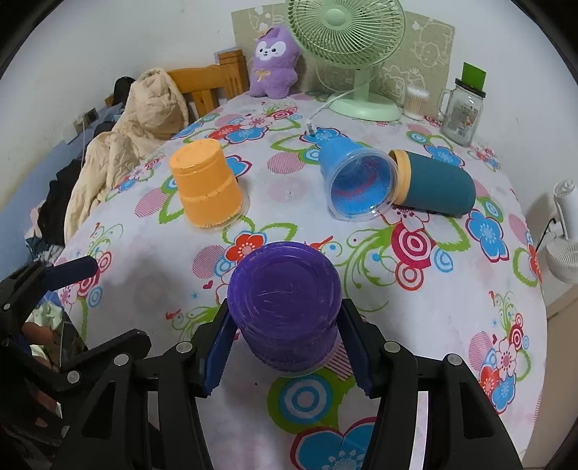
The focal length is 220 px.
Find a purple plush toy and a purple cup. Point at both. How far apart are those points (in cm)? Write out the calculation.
Purple plush toy: at (274, 74), depth ≈ 42.2 cm
Purple cup: at (284, 293), depth ≈ 9.8 cm
Offset across the image ≈ 44.4 cm
Depth offset = 42.2 − 9.8 = 32.4 cm
Straight-line distance = √(offset across the image² + depth offset²) = √(44.4² + 32.4²) = 55.0 cm
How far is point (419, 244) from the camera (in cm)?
19.8
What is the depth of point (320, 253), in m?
0.107
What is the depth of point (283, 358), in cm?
10.1
